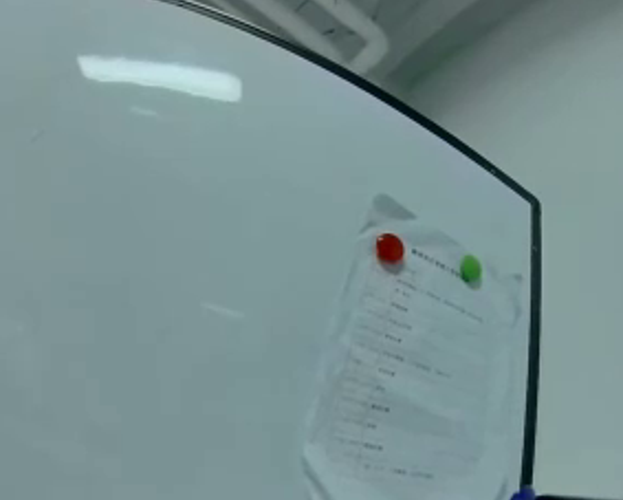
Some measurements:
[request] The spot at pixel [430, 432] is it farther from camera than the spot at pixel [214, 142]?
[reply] no
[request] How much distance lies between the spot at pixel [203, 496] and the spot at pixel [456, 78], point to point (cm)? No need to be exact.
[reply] 193 centimetres
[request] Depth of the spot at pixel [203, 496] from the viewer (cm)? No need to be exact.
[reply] 20 centimetres
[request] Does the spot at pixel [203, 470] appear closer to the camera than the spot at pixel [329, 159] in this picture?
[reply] yes
